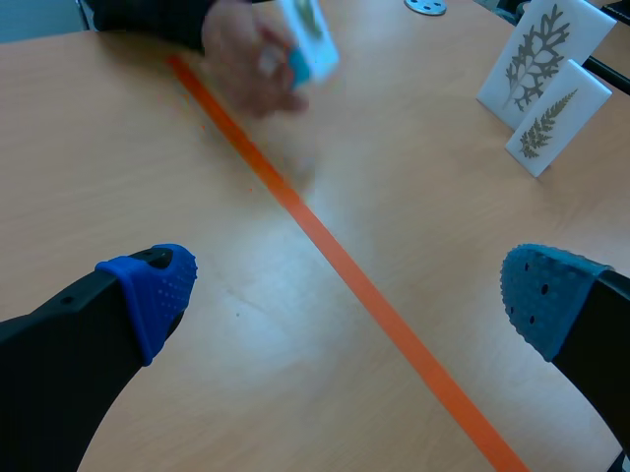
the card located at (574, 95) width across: 5.3 cm
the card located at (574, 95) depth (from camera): 39.0 cm
